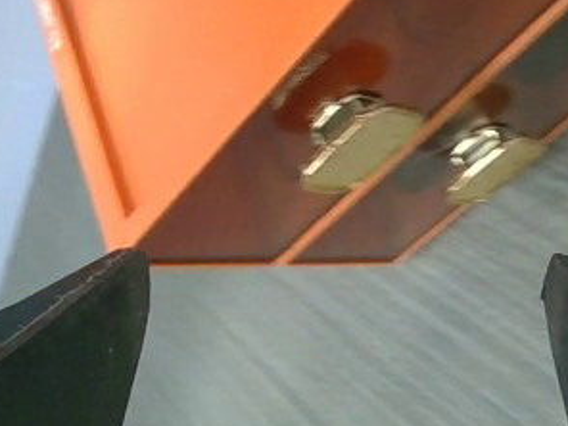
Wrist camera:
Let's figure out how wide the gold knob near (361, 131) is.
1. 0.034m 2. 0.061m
1
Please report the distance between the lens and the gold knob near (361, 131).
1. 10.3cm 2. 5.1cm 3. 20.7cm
3
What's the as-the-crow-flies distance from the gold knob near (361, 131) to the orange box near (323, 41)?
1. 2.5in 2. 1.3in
2
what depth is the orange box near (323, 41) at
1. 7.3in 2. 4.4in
1
